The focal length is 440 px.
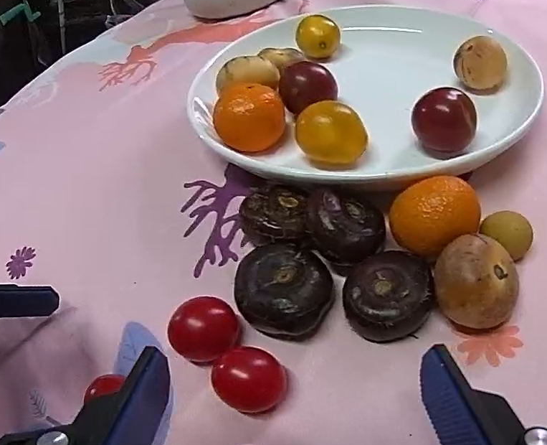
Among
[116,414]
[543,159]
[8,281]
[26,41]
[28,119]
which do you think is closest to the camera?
[116,414]

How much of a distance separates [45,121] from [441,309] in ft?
1.376

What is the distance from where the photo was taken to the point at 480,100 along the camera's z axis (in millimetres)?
288

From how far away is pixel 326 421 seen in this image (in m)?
0.169

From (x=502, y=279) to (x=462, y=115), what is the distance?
10.5 centimetres

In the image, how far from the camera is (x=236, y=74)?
0.290m

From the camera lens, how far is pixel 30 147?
1.269 feet

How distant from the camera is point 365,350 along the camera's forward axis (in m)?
0.187

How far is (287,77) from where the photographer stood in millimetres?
290

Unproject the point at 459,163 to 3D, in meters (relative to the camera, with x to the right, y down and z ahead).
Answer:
(0.093, -0.030, 0.206)

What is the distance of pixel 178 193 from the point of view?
0.955ft

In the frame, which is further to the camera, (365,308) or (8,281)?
(8,281)

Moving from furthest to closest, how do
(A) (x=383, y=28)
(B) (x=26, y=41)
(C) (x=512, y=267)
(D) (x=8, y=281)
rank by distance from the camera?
(B) (x=26, y=41) > (A) (x=383, y=28) > (D) (x=8, y=281) > (C) (x=512, y=267)

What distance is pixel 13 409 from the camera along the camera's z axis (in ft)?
0.647

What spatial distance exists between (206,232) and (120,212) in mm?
74

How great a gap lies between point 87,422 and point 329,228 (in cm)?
14.5

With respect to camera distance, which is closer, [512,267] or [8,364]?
[512,267]

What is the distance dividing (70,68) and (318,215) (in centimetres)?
45.3

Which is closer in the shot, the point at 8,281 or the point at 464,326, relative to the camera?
the point at 464,326

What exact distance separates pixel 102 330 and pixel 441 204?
187 millimetres

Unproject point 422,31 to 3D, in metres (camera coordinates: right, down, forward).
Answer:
(0.131, -0.172, 0.352)

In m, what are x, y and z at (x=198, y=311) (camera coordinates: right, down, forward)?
(-0.034, 0.040, 0.193)

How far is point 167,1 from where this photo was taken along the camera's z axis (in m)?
0.603
